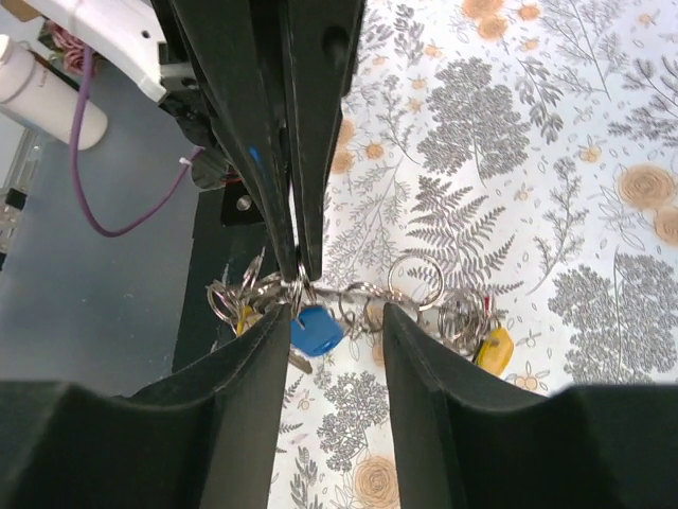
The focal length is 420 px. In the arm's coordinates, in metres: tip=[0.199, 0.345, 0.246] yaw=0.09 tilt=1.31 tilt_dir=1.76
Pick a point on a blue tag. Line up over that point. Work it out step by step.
Blue tag: pixel (316, 333)
Where the gripper would land: (437, 387)
Gap right in the picture ≈ -0.017 m
Gap up in the picture ≈ -0.001 m
Picture right, in the arm's axes = (cos(yaw), sin(yaw)) = (cos(0.09), sin(0.09)) = (0.996, 0.090)
Picture up, in the arm's axes = (-sin(yaw), cos(yaw)) = (-0.090, 0.996)
Move = gap right × picture right + gap up × picture up = -0.017 × (0.996, 0.090) + (-0.001) × (-0.090, 0.996) = (-0.017, -0.003) m
New position = tip + move = (0.199, 0.345) + (-0.017, -0.003) = (0.182, 0.342) m
Distance to move = √((-0.017)² + (-0.003)²) = 0.017 m
Lined up already (within 0.02 m)? 0.017 < 0.02, so yes
